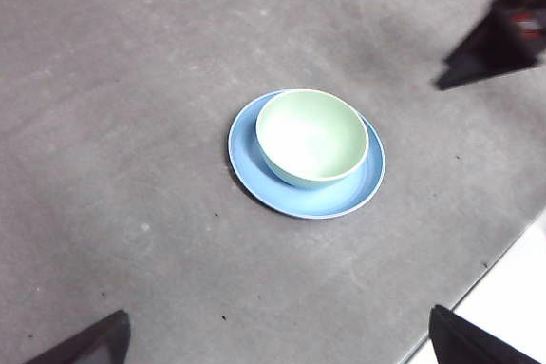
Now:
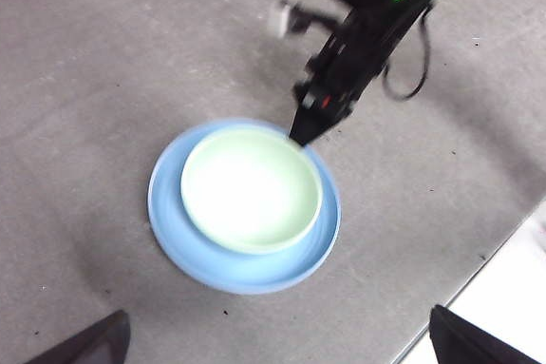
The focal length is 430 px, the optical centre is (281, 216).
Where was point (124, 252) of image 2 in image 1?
[121, 254]
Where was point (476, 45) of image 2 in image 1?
hidden
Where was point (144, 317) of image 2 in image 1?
[141, 321]
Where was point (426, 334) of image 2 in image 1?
[427, 342]
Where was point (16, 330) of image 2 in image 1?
[9, 333]
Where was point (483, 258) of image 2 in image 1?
[485, 266]
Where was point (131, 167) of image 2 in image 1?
[129, 166]
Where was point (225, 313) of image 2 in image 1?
[224, 318]
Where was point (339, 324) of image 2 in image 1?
[339, 331]
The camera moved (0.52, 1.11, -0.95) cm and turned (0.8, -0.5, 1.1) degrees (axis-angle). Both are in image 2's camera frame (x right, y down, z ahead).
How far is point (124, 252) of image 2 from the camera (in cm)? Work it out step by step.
Same point in image 1: (121, 254)
Lens distortion: small
With the camera's turn undone = (121, 254) rotated by (-0.8, 0.5, -1.1) degrees = (126, 263)
Parallax in y = 263 − 252 = 11 px
Pixels from centre = 263 − 216 = 47 px
Depth = (focal length × move down − pixels from centre × move ahead) ÷ parallax = (430 × 1.11 − 47 × (-0.95)) ÷ 11 = (477.3 − (-44.65)) ÷ 11 = 521.95 ÷ 11 = 47.5 cm
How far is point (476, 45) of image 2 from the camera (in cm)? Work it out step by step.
Same point in image 1: hidden, so can't triangulate
Depth by eye ≈ 74.4 cm
